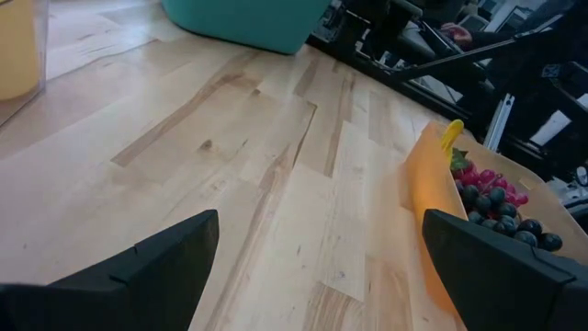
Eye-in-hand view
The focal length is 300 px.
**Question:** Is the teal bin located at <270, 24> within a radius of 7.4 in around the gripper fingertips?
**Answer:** no

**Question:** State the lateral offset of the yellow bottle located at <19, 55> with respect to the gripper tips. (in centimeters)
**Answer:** Just about 20.6 cm to the left.

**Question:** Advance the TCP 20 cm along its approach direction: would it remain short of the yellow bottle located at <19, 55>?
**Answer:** no

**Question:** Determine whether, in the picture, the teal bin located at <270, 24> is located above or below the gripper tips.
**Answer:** The teal bin located at <270, 24> appears above the gripper tips in the picture.

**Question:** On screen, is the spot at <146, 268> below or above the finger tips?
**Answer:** In the camera image, the spot at <146, 268> is below the finger tips.

